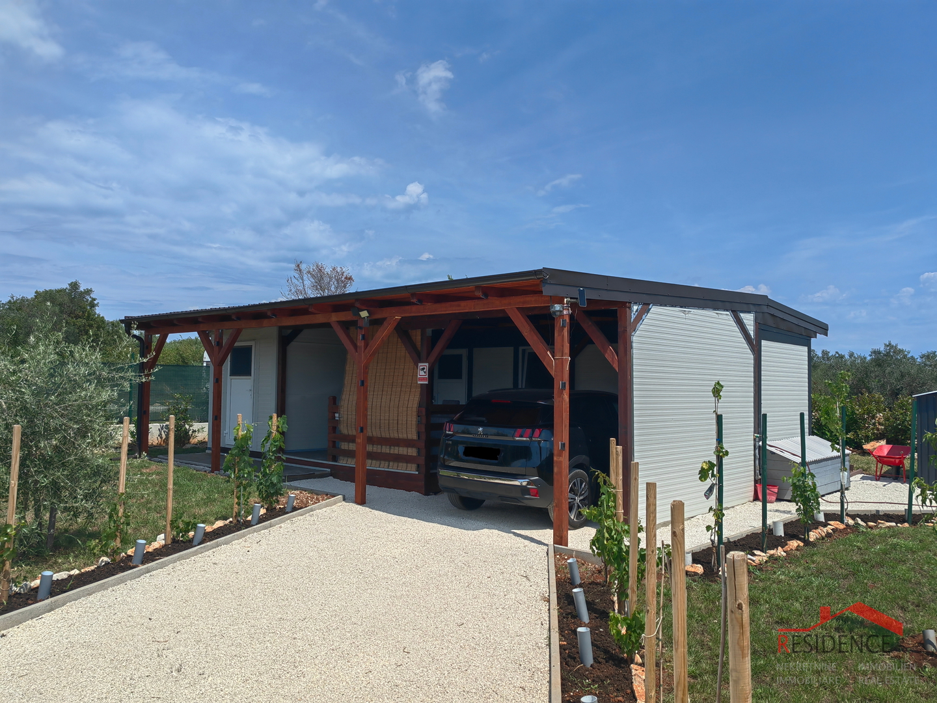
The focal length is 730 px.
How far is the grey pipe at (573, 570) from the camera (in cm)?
613.9
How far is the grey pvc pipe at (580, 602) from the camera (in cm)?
517.7
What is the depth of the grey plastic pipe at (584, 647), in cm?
434.8
